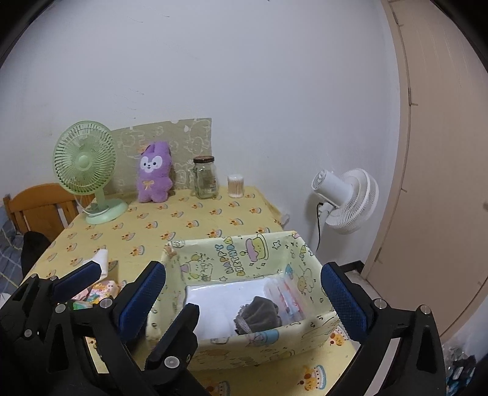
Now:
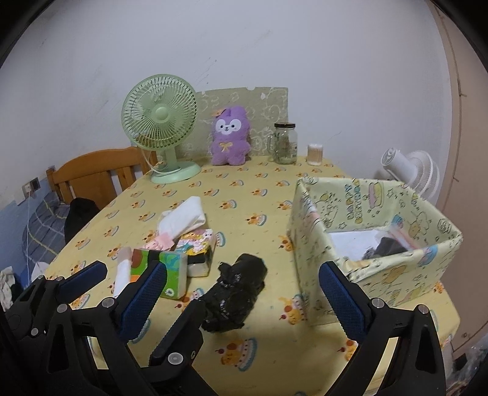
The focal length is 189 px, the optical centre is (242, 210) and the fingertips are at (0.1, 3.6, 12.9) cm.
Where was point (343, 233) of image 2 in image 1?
[227, 284]
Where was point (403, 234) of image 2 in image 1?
[289, 288]
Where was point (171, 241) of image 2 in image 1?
[86, 290]
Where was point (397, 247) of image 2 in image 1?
[264, 311]
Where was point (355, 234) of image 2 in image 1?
[241, 284]
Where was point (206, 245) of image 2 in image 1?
[107, 296]
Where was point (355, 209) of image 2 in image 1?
[233, 264]
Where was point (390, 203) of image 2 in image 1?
[279, 253]
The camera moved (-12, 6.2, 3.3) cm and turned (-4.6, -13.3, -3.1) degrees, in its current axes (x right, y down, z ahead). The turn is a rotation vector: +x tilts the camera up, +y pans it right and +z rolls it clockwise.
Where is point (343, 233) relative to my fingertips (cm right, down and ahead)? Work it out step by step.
Same point in image 1: (227, 284)
Lens distortion: too large to triangulate
Depth ~ 26.1 cm
Right of the camera ~ 15.7 cm
Down from the camera ~ 3.7 cm
Offset = (right, down, depth) - fingertips = (15.7, 3.7, 26.1) - (0.1, 3.6, 12.9) = (15.6, 0.1, 13.2) cm
Between the fingers? no
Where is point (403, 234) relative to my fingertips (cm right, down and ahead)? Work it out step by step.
Same point in image 1: (289, 288)
Lens distortion: too large to triangulate
Depth ~ 20.7 cm
Right of the camera ~ 24.6 cm
Down from the camera ~ 3.8 cm
Offset = (right, down, depth) - fingertips = (24.6, 3.8, 20.7) - (0.1, 3.6, 12.9) = (24.5, 0.2, 7.8) cm
Between the fingers? no
